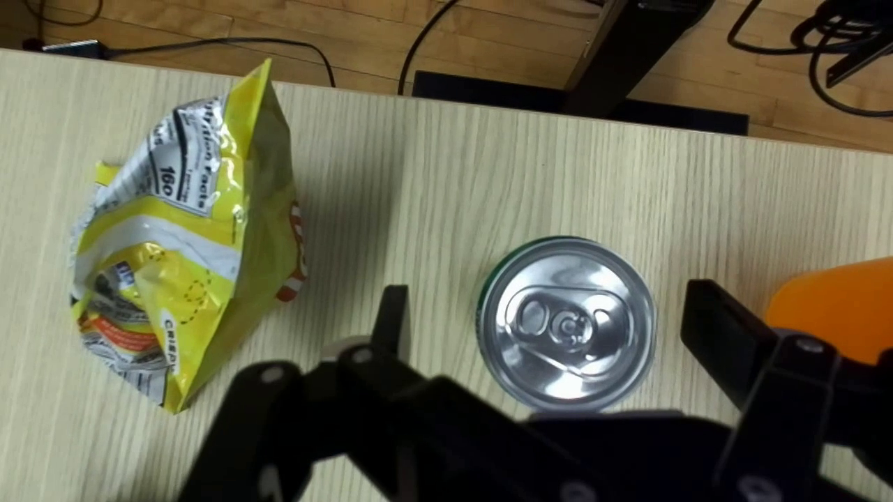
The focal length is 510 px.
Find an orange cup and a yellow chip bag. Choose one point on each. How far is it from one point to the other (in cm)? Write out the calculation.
Orange cup: pixel (844, 300), depth ≈ 19.8 cm
Yellow chip bag: pixel (189, 252), depth ≈ 18.9 cm
Difference in the image plane ≈ 24.9 cm
Depth difference = 19.8 − 18.9 = 0.9 cm
Distance = √(difference in the image plane² + depth difference²) = √(24.9² + 0.9²) = 24.9 cm
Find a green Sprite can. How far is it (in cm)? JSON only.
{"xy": [568, 328], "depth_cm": 15.4}
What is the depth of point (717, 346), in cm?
14.1
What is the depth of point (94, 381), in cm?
25.8
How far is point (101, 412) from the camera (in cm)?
25.6
